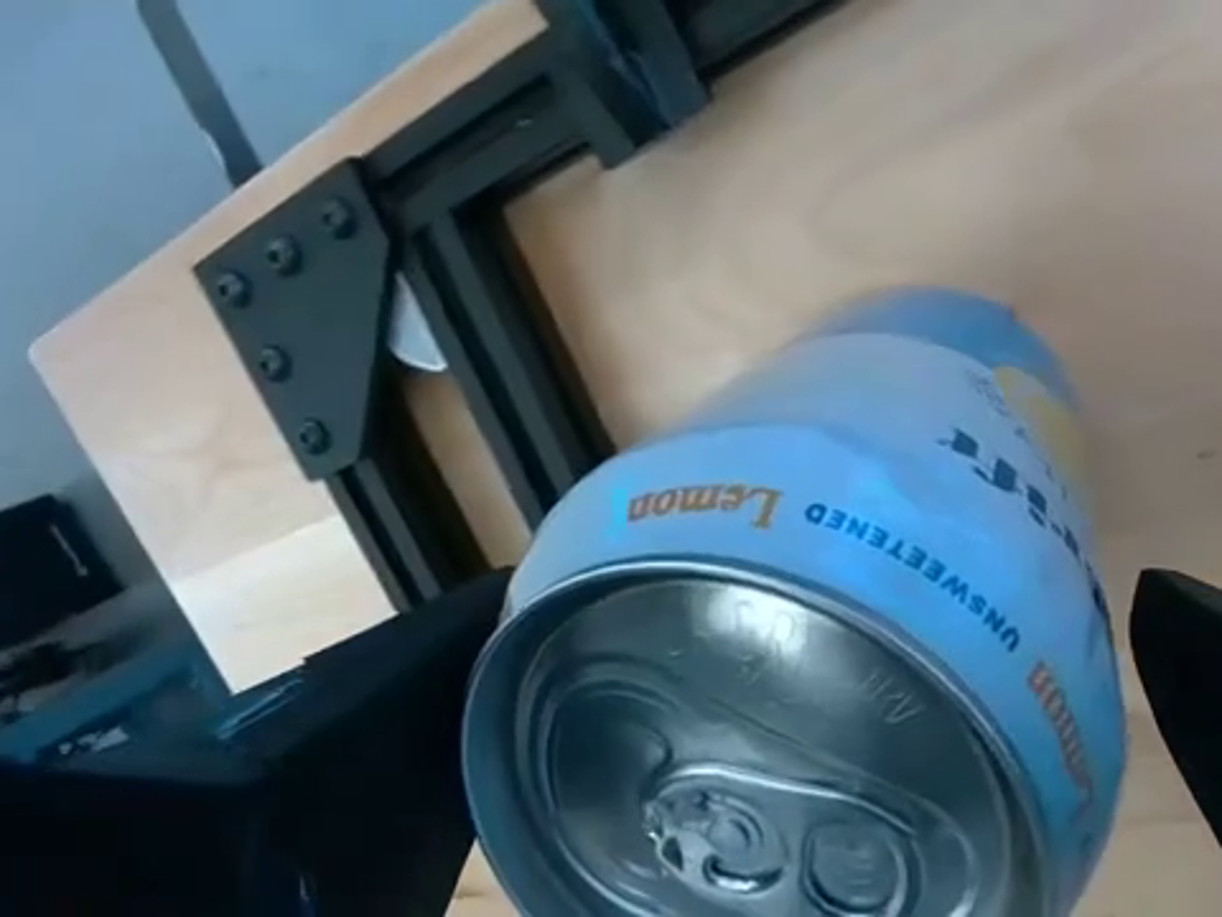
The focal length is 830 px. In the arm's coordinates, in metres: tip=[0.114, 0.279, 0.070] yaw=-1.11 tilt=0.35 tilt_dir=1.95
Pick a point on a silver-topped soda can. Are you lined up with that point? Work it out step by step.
Silver-topped soda can: pixel (793, 729)
Spot straight below the gripper: (811, 610)
Error right in the image: about 0.008 m (as if seen from straight overhead; perspective puts the point's pixel left of the landing spot)
Error up in the image: about 0.008 m (as if seen from straight overhead; perspective puts the point's pixel below the landing spot)
Image right, in the arm's axes = (cos(yaw), sin(yaw)) = (cos(-1.11), sin(-1.11)) = (0.445, -0.896)
Image up, in the arm's axes = (-sin(yaw), cos(yaw)) = (0.896, 0.445)
Move = error right * image right + error up * image up = 0.008 * (0.445, -0.896) + 0.008 * (0.896, 0.445) = (0.011, -0.004) m
Goal = tip + move = (0.114, 0.279) + (0.011, -0.004) = (0.125, 0.275) m
Distance to move = sqrt(0.011^2 + (-0.004)^2) = 0.012 m
Lined up (within 0.02 m)? 0.012 < 0.02, so yes
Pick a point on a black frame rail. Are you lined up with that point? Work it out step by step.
Black frame rail: pixel (602, 85)
Spot straight below the gripper: (811, 610)
Error right in the image: about -0.058 m
Error up in the image: about 0.072 m
Image right, in the arm's axes = (cos(yaw), sin(yaw)) = (cos(-1.11), sin(-1.11)) = (0.445, -0.896)
Image up, in the arm's axes = (-sin(yaw), cos(yaw)) = (0.896, 0.445)
Move = error right * image right + error up * image up = -0.058 * (0.445, -0.896) + 0.072 * (0.896, 0.445) = (0.039, 0.084) m
Goal = tip + move = (0.114, 0.279) + (0.039, 0.084) = (0.153, 0.363) m
Distance to move = sqrt(0.039^2 + 0.084^2) = 0.093 m
Lined up (within 0.02 m)? 0.093 >= 0.02, so no
